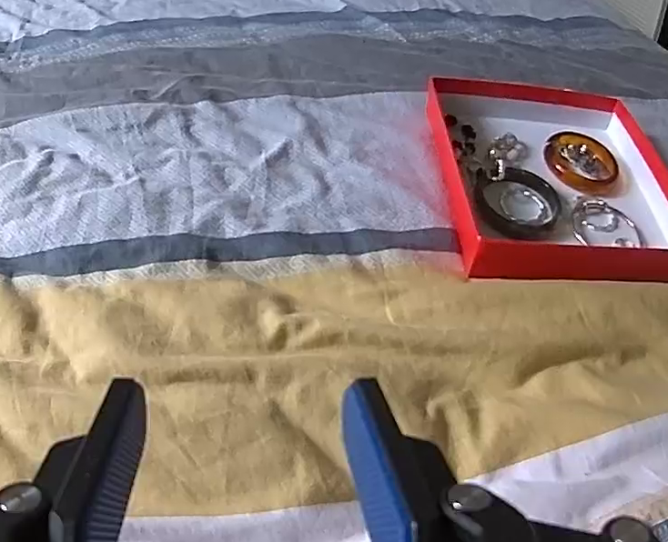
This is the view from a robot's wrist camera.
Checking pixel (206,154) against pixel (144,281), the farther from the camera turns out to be pixel (206,154).
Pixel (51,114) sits 0.462 m from the camera.
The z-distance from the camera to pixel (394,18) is 0.685 m.
